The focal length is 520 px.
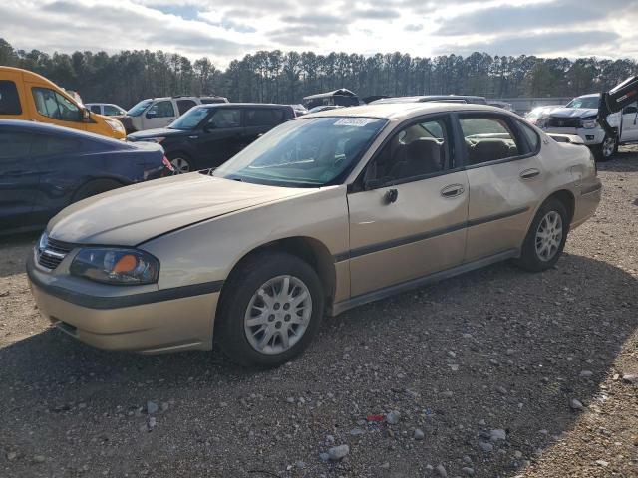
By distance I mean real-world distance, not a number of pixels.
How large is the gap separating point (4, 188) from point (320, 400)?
15.4 feet

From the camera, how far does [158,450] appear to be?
2.49m

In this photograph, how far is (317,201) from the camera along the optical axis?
10.7 ft

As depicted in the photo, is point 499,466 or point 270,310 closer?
point 499,466

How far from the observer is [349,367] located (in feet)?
10.6

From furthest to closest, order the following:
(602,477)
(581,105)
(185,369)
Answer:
(581,105) → (185,369) → (602,477)

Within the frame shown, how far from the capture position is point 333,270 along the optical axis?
11.1 feet

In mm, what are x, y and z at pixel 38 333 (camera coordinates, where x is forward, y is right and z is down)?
(3688, -1981, 665)

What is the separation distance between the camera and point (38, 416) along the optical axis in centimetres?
275

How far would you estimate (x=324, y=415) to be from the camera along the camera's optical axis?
9.03ft

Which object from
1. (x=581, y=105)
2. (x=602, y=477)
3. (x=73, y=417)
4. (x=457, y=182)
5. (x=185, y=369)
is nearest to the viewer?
(x=602, y=477)

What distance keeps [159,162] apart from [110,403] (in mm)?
4590

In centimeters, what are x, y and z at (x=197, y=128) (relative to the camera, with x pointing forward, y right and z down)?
(1063, -247, -224)

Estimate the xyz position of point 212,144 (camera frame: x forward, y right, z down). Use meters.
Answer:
(10.59, -2.15, -1.91)

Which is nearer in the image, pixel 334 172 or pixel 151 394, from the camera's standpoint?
pixel 151 394

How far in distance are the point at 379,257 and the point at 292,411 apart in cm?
124

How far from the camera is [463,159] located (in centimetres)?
408

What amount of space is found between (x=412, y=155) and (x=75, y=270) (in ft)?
7.74

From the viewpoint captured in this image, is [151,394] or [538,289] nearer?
[151,394]

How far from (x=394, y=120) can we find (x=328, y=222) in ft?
3.38

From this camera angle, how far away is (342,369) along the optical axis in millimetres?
3209

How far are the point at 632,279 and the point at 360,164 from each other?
118 inches

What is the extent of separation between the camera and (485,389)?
9.82 ft
